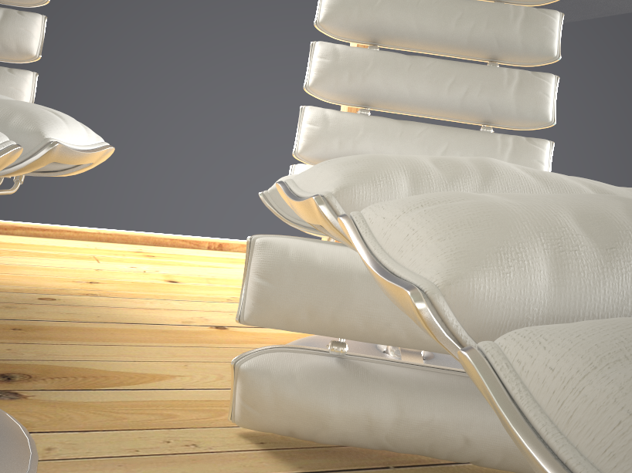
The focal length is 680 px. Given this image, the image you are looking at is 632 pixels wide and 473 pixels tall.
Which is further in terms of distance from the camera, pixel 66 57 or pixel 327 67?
pixel 66 57

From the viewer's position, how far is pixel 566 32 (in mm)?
3033

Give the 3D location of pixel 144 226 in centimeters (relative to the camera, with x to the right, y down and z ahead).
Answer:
(-62, -4, 247)

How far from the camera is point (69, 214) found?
2368 mm

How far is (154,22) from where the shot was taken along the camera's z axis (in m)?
2.37

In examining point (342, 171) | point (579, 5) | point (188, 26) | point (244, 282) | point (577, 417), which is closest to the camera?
point (577, 417)

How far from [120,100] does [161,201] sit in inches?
14.9

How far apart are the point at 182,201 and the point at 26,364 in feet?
4.59

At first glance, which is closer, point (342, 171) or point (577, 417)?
point (577, 417)

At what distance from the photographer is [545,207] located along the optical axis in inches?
13.4

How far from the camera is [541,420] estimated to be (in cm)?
21

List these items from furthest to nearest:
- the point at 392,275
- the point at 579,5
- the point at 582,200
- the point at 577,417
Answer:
the point at 579,5, the point at 582,200, the point at 392,275, the point at 577,417

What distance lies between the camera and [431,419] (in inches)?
36.5

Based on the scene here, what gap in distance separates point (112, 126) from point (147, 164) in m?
0.18

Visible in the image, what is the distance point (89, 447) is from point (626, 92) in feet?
10.1

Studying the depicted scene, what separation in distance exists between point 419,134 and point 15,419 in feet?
3.14

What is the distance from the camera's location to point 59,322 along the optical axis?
141 cm

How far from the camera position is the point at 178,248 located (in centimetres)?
250

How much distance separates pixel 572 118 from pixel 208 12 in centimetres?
173

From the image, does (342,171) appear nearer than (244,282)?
Yes

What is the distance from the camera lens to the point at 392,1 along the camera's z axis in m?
1.54

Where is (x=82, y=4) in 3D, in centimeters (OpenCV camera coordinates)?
(-77, -77, 227)

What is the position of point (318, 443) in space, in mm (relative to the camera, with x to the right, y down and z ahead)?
(4, 292, 965)
